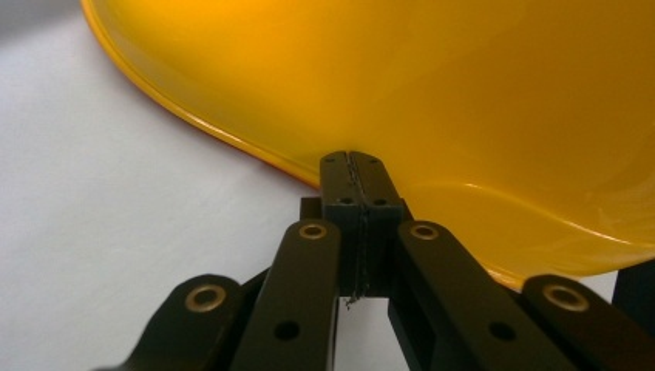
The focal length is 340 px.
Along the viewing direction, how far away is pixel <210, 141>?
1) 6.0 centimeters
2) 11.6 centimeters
2
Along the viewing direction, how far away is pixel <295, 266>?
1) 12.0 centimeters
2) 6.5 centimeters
2
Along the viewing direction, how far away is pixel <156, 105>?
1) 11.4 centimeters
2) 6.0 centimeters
1
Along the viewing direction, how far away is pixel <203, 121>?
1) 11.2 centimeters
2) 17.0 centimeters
1
